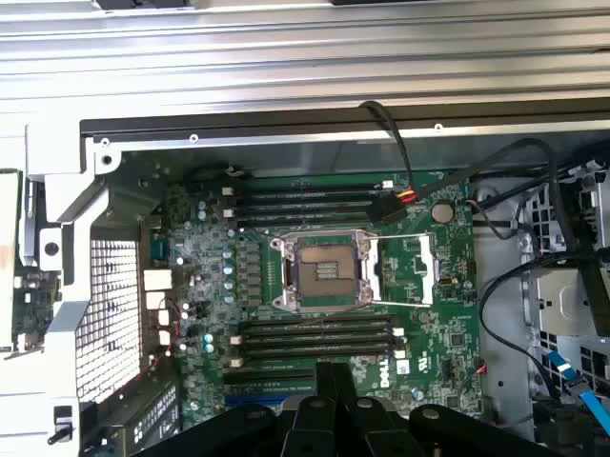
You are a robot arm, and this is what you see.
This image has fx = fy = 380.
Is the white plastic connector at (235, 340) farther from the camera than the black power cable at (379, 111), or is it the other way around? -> the white plastic connector
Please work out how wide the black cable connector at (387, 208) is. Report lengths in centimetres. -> around 2.2 cm
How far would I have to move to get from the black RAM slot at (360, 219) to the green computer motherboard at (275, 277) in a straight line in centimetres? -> around 9.8 cm
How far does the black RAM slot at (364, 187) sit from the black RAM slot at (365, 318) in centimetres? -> around 12.5 cm
